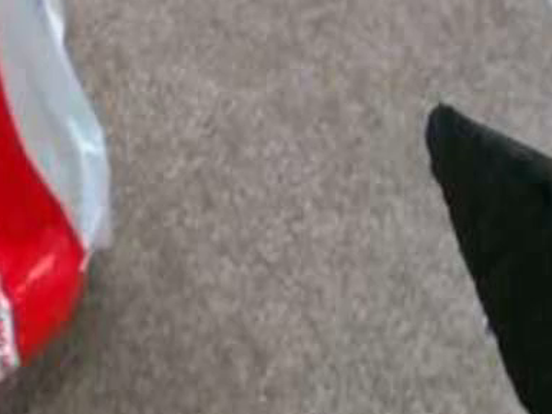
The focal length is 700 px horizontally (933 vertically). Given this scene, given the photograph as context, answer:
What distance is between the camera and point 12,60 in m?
0.163

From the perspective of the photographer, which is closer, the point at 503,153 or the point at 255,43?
the point at 503,153

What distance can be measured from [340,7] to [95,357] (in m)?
0.177

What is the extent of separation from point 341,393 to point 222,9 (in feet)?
0.416

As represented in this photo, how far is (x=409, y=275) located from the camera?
0.857ft

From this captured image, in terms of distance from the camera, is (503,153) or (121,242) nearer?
(503,153)

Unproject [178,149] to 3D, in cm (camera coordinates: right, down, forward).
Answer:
(-3.4, -1.5, 24.3)

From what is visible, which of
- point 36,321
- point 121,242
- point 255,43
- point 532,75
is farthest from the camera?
point 532,75

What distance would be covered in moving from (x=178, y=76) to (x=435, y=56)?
0.128m

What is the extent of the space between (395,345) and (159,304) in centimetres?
8.1

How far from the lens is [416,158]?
0.292m

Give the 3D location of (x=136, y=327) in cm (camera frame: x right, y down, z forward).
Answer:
(-4.2, 2.7, 20.6)

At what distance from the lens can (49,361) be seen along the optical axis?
190mm

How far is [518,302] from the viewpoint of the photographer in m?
0.117

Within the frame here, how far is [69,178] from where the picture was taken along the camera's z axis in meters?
0.161

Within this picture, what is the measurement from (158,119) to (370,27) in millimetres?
118

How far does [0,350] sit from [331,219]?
0.427ft

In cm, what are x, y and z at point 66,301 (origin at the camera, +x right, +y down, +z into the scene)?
(-5.1, 1.8, 16.5)

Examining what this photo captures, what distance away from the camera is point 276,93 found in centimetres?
27.6

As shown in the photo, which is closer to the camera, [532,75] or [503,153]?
[503,153]

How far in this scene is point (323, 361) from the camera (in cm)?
23.0

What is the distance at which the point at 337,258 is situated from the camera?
0.251 m

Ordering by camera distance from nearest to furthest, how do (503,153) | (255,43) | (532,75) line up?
1. (503,153)
2. (255,43)
3. (532,75)
